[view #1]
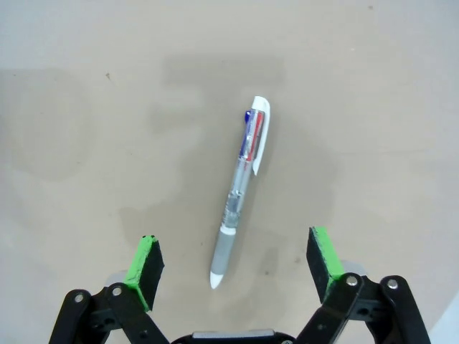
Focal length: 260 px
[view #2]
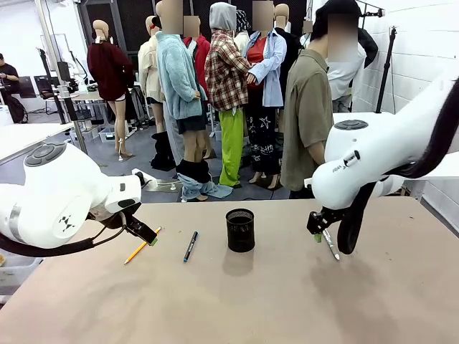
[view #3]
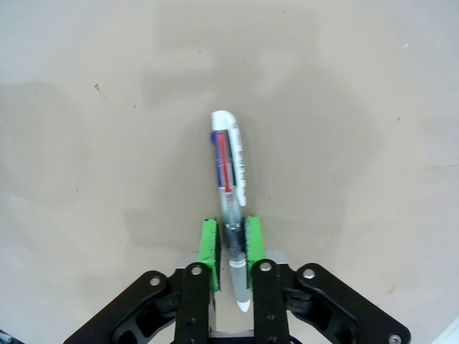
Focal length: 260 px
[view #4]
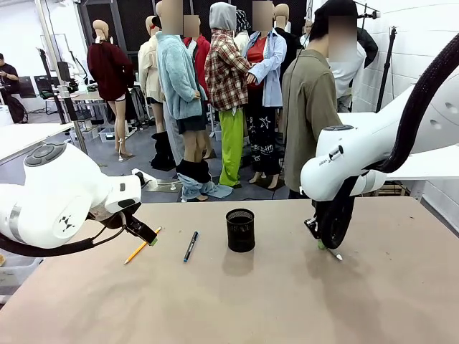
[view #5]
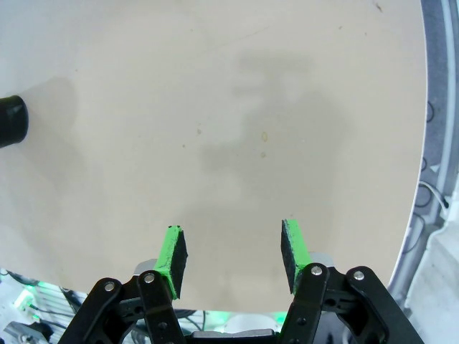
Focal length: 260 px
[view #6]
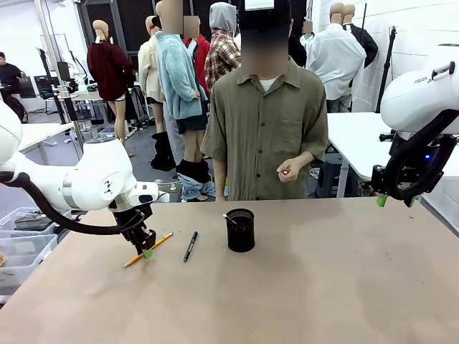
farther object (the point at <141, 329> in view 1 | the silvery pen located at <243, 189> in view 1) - the silvery pen located at <243, 189> in view 1
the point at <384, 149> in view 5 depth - 297 mm
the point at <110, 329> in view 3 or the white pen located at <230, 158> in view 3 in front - the point at <110, 329> in view 3
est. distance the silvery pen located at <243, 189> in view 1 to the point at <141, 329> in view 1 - 115 mm
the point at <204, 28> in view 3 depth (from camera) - 106 mm
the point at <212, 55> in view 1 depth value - 149 mm
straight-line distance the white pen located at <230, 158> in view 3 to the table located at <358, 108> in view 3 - 72 mm
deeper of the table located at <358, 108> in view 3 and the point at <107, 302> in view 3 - the point at <107, 302> in view 3
